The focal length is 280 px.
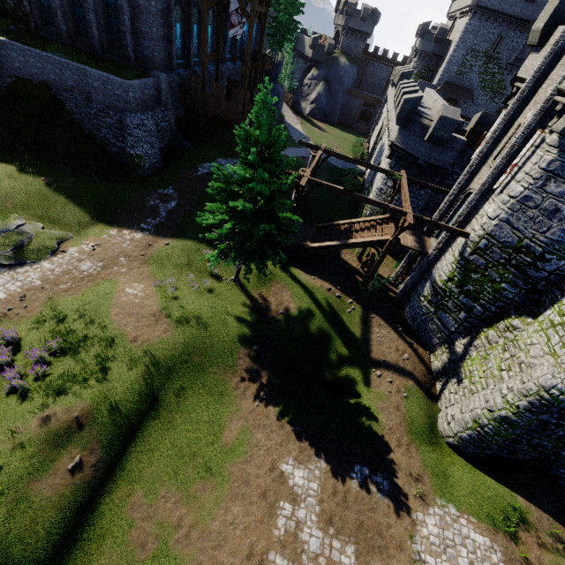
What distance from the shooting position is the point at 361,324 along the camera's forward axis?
721 inches

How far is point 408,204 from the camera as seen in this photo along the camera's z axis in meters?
16.4

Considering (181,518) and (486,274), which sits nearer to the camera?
(181,518)

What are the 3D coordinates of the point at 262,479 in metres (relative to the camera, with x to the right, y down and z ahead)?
(-0.83, 8.21, 11.75)

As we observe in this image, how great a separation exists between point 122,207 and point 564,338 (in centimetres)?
2712

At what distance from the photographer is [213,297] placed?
683 inches

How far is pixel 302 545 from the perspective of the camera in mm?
10500

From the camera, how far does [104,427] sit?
36.8 ft

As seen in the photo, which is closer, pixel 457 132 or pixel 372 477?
pixel 372 477

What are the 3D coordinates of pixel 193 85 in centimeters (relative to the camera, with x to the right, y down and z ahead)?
(-792, -1760, 2520)

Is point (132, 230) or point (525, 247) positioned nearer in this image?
point (525, 247)

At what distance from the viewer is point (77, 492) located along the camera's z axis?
9867mm

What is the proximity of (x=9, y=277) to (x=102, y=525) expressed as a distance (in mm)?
14146

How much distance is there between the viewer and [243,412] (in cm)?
1359

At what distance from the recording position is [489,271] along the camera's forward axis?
14656 mm

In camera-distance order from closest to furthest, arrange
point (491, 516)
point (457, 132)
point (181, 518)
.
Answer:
point (181, 518) < point (491, 516) < point (457, 132)

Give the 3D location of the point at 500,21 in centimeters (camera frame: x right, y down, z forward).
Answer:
(3009, -3607, 3906)

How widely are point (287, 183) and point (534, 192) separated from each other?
36.2 feet

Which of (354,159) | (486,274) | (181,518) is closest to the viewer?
(181,518)

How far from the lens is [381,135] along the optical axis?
3522 cm

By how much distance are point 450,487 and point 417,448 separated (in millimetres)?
1878

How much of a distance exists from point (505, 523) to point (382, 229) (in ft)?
55.7

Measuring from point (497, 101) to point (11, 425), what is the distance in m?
64.8
